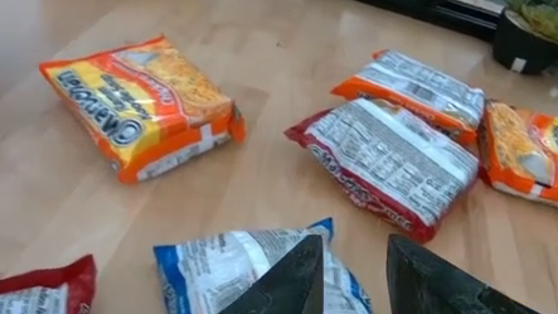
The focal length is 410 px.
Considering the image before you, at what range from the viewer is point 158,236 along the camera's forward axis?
0.265 metres

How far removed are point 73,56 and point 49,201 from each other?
0.553 ft

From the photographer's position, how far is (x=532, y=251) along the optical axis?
0.996ft

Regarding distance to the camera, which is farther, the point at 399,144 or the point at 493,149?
the point at 493,149

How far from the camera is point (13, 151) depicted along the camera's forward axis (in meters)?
0.298

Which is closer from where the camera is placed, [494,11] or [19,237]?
[19,237]

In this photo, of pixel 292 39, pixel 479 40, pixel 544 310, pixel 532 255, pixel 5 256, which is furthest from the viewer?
pixel 479 40

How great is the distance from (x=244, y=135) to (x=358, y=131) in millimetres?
94

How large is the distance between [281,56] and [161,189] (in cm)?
22.4

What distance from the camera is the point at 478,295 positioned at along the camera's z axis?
6.6 centimetres

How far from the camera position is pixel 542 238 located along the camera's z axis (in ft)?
1.035

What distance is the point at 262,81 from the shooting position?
16.16 inches

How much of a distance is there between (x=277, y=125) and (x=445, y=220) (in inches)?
6.42

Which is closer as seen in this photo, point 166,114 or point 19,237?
point 19,237

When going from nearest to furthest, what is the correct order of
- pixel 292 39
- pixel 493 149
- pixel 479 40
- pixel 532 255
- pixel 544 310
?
pixel 544 310 → pixel 532 255 → pixel 493 149 → pixel 292 39 → pixel 479 40

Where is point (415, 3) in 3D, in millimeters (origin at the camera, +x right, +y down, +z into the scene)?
(197, -221, 587)

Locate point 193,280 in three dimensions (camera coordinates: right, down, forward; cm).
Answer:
(-4.4, 6.4, 21.3)

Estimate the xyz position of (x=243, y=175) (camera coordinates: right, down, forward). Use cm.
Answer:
(-2.6, 1.5, 31.5)

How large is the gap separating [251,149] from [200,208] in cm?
7.3

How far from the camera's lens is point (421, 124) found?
1.117 ft

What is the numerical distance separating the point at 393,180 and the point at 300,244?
0.214 metres

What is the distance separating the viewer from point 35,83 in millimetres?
353

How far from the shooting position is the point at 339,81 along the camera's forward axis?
0.435m
